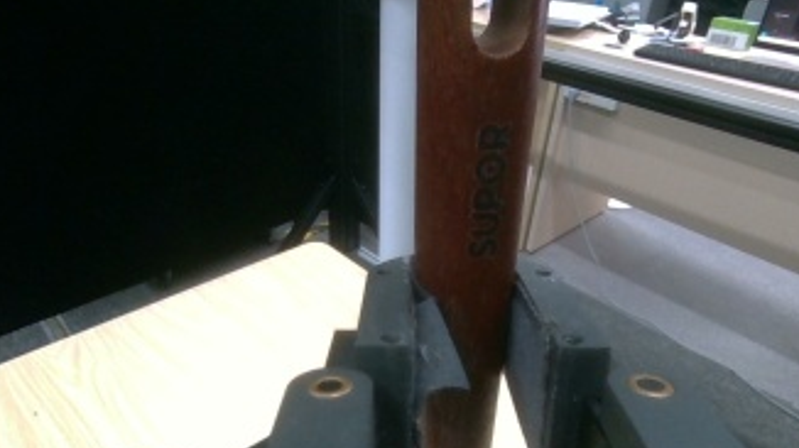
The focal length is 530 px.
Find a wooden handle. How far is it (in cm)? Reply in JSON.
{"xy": [476, 74], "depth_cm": 7.5}
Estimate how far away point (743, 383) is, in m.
1.539
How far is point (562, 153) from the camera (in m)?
1.819
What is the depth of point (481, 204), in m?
0.082
